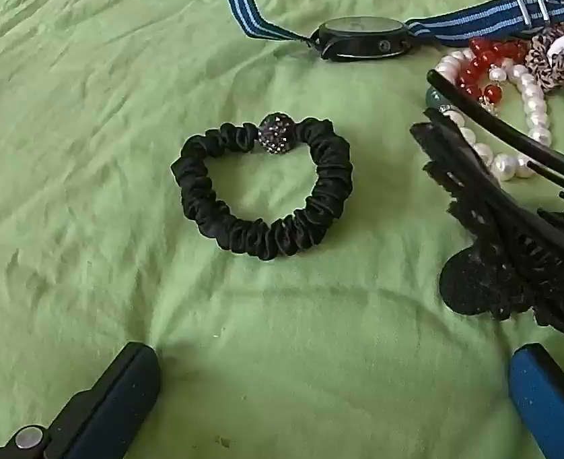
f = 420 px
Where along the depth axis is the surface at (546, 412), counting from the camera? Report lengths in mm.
71 mm
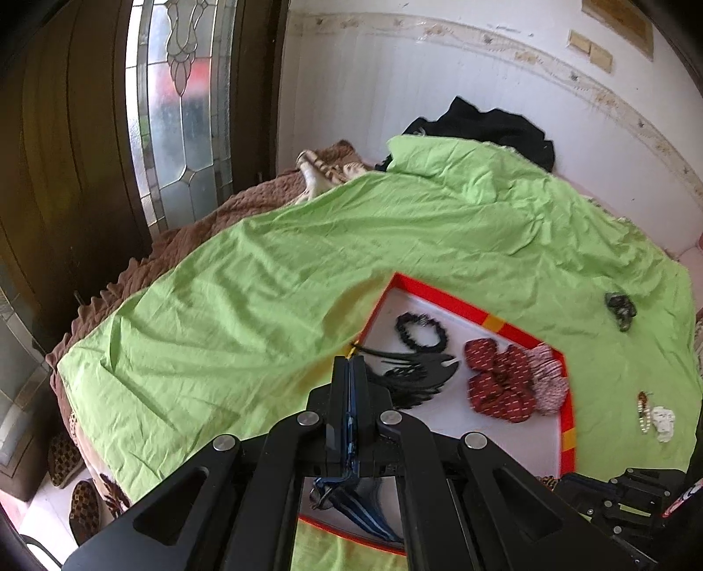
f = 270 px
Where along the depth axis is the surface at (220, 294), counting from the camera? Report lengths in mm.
275 mm
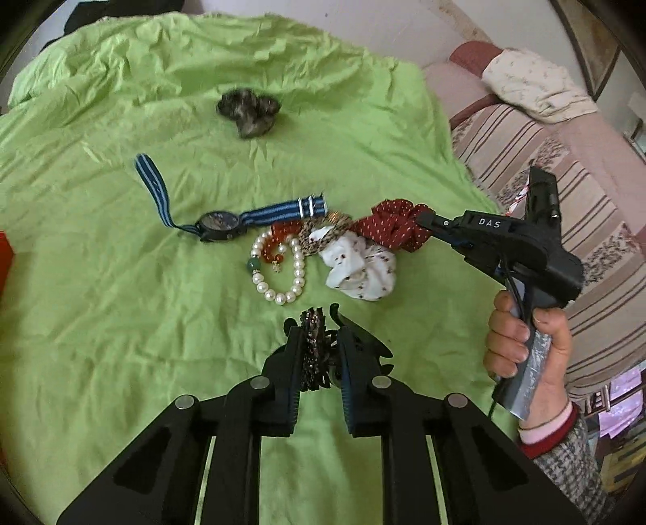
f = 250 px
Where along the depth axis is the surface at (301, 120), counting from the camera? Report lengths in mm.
388 mm
